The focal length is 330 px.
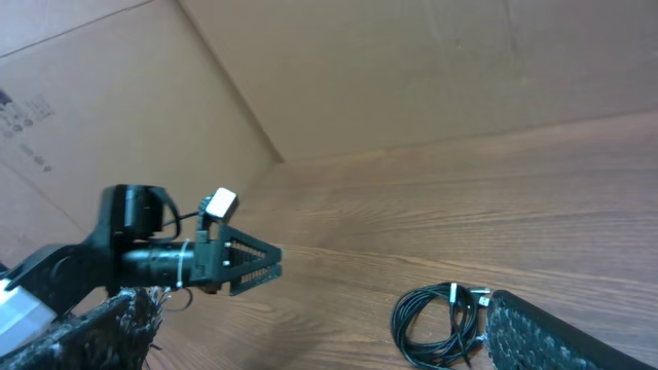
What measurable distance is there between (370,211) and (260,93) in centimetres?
57.8

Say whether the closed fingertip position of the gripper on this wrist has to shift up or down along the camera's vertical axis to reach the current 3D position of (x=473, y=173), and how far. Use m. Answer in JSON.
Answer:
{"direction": "up", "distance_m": 0.056}

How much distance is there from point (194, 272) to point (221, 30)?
86.6 centimetres

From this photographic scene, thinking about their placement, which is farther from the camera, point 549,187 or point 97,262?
point 549,187

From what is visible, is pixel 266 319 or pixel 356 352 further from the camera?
pixel 266 319

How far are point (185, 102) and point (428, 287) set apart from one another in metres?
0.918

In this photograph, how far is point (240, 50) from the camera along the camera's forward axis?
102.2 centimetres

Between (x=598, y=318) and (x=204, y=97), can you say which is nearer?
(x=598, y=318)

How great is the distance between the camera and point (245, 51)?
101.5 centimetres

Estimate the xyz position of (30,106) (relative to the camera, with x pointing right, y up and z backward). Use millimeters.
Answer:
(-698, 181, -779)

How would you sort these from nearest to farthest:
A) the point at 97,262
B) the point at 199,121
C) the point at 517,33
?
the point at 97,262
the point at 517,33
the point at 199,121

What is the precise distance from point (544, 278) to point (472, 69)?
17.78 inches

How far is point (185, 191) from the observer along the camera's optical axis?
3.465ft

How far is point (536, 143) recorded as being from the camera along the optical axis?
26.90 inches

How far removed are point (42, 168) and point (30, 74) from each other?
0.222m

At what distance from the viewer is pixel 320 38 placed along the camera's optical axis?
33.46 inches

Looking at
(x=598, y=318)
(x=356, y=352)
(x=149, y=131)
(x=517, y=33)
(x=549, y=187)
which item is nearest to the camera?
(x=598, y=318)

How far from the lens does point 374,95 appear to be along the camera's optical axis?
880 mm

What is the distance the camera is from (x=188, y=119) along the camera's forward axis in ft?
3.522

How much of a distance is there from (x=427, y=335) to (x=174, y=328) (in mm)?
620

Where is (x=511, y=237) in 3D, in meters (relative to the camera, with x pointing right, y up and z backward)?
(0.303, -0.089, -0.542)

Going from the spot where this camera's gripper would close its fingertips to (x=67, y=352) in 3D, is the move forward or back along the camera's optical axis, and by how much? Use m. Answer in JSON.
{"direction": "back", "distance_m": 0.032}

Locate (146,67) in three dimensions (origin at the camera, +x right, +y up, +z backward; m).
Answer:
(-0.533, 0.344, -0.982)

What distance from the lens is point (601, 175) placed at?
0.549 m

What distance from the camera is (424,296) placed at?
0.530m

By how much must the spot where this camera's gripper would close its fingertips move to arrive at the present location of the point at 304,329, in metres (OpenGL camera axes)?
(-0.039, -0.232, -0.512)

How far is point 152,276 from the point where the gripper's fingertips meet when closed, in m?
0.368
